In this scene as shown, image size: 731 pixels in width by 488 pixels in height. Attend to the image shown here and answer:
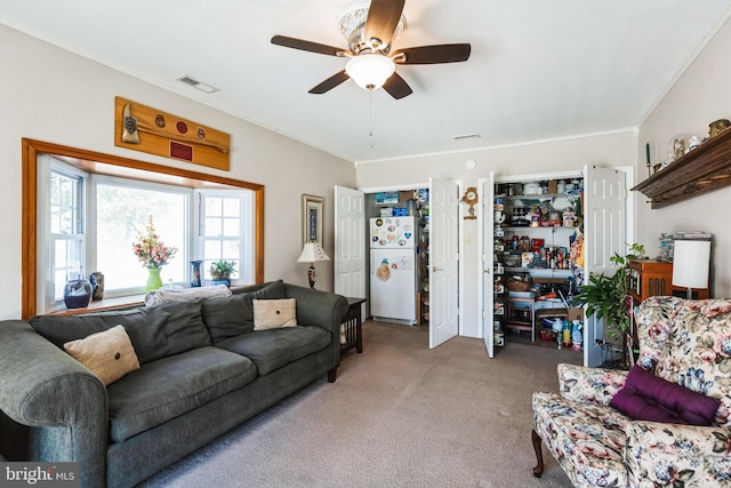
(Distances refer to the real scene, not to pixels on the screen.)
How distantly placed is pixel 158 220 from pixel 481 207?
3.60 metres

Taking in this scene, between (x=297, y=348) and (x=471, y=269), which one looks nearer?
(x=297, y=348)

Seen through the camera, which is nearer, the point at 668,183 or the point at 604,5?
the point at 604,5

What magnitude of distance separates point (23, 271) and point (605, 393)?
3.36 meters

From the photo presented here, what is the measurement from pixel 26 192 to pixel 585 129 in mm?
4800

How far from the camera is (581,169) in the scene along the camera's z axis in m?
3.89

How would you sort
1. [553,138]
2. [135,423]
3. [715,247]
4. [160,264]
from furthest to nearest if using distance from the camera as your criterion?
1. [553,138]
2. [160,264]
3. [715,247]
4. [135,423]

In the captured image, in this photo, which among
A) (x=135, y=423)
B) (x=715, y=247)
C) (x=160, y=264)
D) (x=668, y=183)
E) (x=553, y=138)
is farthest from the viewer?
(x=553, y=138)

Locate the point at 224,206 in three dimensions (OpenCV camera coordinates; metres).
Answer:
(-1.47, -0.39, 3.60)

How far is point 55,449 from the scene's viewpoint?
4.92 feet

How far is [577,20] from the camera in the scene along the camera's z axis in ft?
6.22

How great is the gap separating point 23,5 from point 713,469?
12.1ft

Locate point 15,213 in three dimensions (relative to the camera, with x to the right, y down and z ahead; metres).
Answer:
(-2.06, -0.18, 2.03)

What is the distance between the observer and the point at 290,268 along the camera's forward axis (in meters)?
4.00

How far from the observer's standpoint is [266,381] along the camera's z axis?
241 cm

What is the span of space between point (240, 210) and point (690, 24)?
3.69 meters

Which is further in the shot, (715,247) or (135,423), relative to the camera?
(715,247)

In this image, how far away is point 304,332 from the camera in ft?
9.57

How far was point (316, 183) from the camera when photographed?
14.5 feet

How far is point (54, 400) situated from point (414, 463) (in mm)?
1742

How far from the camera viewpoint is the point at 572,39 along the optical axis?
208 cm

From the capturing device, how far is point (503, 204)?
4691 mm

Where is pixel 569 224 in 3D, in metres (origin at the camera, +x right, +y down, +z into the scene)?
(2.55, -0.24, 4.32)
